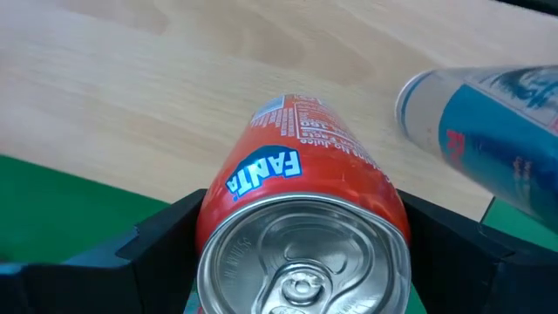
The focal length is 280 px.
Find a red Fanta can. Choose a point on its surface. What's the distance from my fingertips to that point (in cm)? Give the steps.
Where the fingertips would meet: at (304, 205), depth ≈ 10.9 cm
Red Fanta can: at (302, 236), depth ≈ 7.3 cm
Forward = object depth - fingertip depth = 7.3 - 10.9 = -3.6 cm
Right of the fingertips ≈ -0.4 cm
Down from the fingertips ≈ 0.2 cm
Straight-line distance = √(forward² + right² + down²) = √((-3.6)² + (-0.4)² + 0.2²) = 3.6 cm
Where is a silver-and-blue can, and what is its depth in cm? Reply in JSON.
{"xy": [477, 113], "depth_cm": 10.7}
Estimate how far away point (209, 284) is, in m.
0.075
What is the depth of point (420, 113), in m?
0.154
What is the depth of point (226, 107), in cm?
20.9
